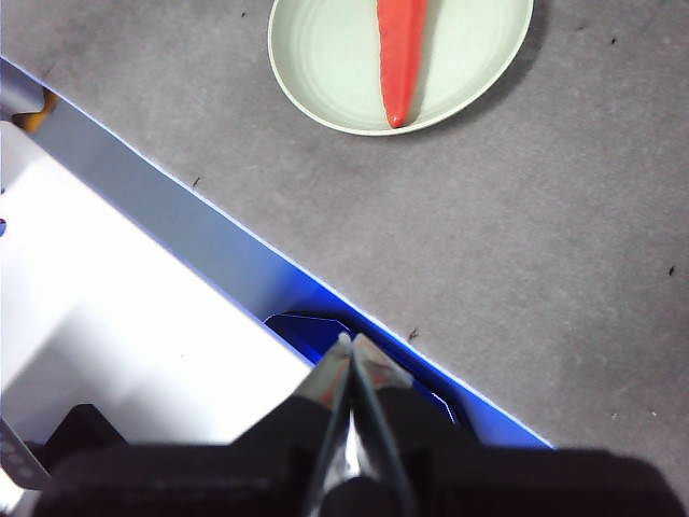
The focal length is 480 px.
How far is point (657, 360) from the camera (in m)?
0.289
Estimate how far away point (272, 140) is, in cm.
39.2
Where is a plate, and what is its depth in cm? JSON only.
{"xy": [323, 53], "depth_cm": 39.9}
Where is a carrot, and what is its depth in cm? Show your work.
Location: (401, 53)
Opposite edges: (380, 64), (420, 64)
Apparent size = 420 − 380 = 40 px
True size ≈ 3.0 cm
Depth = focal length × true size ÷ apparent size = 480 × 3.0 ÷ 40 = 36.0 cm
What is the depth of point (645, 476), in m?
0.055
